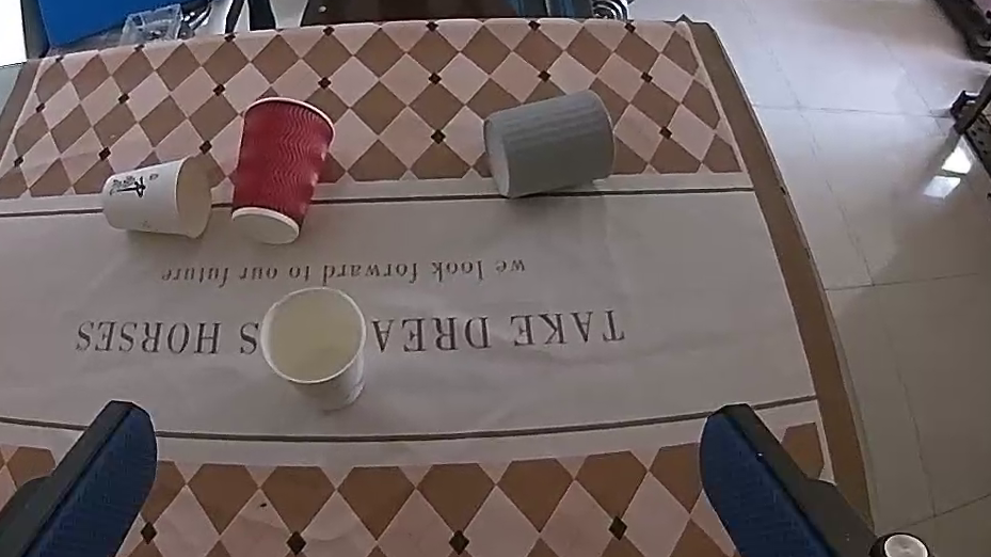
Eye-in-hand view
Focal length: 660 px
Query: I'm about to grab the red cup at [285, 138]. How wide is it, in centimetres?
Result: Something like 7.5 centimetres.
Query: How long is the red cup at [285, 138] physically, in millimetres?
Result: It's about 128 millimetres long.
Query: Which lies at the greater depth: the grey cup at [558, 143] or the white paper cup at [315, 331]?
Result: The grey cup is farther.
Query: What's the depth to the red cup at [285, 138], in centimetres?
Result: Somewhere near 57.1 centimetres.
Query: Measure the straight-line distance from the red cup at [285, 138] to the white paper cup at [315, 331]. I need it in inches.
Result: 7.4 inches
